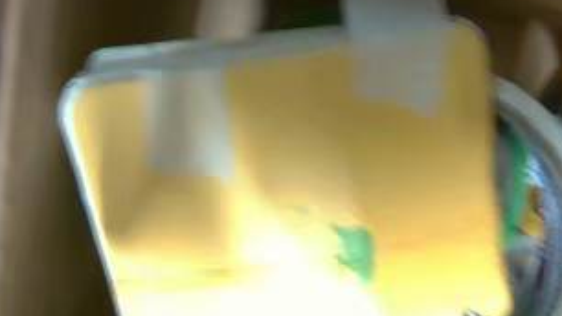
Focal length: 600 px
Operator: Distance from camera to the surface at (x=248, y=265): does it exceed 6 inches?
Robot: no
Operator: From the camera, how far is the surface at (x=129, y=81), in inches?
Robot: 4.3 inches
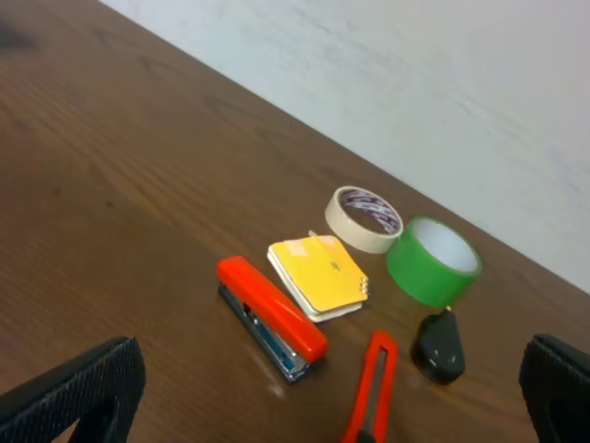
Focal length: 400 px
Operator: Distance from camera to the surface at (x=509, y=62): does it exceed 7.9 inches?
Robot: yes
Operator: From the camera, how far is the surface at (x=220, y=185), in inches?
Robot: 16.7 inches
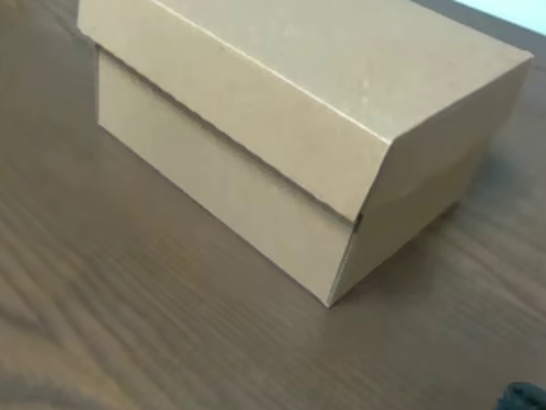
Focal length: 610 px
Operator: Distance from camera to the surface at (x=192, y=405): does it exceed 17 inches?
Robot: no
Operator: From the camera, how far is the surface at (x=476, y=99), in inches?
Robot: 11.1 inches
